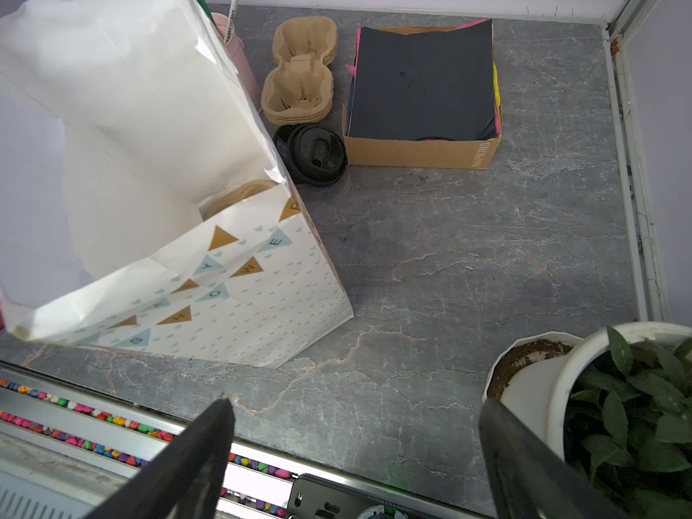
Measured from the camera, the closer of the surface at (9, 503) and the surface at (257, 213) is the surface at (257, 213).
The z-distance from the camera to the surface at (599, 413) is 19.0 cm.
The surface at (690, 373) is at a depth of 17.8 cm.
